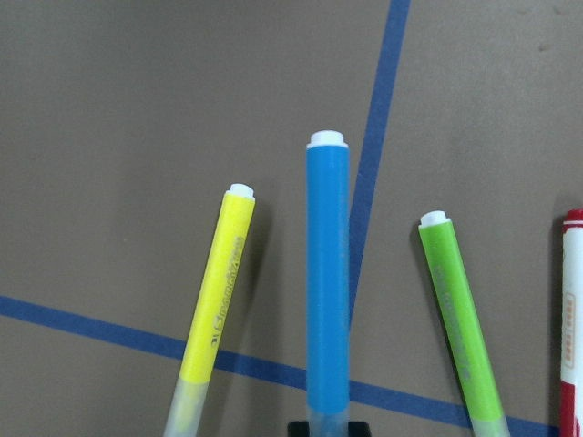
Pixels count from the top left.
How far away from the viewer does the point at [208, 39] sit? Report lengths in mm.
226

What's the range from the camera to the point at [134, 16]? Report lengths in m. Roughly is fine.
0.23

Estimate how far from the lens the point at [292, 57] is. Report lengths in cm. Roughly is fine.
22

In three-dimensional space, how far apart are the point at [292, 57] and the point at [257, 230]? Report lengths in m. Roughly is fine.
0.09

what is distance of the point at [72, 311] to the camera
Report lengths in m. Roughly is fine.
0.22

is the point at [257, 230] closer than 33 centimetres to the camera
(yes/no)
yes

